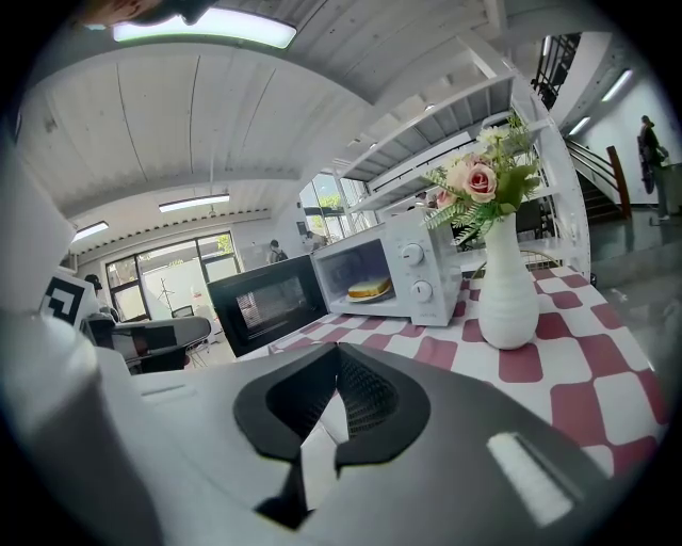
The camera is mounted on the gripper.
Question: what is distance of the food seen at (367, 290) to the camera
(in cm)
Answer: 48.3 cm

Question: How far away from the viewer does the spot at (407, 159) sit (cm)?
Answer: 161.2 cm

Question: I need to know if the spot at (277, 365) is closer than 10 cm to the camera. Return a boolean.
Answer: true

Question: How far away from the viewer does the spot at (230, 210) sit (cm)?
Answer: 350.6 cm

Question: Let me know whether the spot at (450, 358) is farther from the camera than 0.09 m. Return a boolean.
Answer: true

